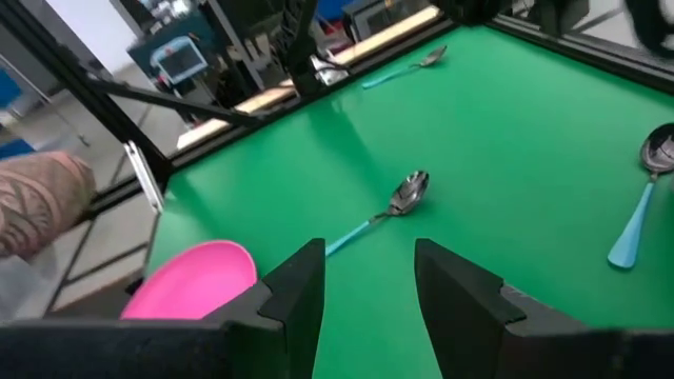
Q1. to point at the pink plate at column 209, row 274 how must the gripper move in left right and up down
(Unit: mm)
A1. 187 mm to the left, then 211 mm down.

Q2. Camera-to-thin light-blue handle at column 626, row 247 range, in mm?
A2. 291 mm.

Q3. The distance from the gripper fingertips to the thin blue handle at column 335, row 245 is what, in mm?
A3. 311 mm.

Q4. Teleop check — nudging the hand 130 mm forward, would it still be short of the pink plate at column 209, row 274? Return a boolean.
A4. True

Q5. Should the hand be moved left or right to match up with the spoon at column 411, row 191?
A5. Right.

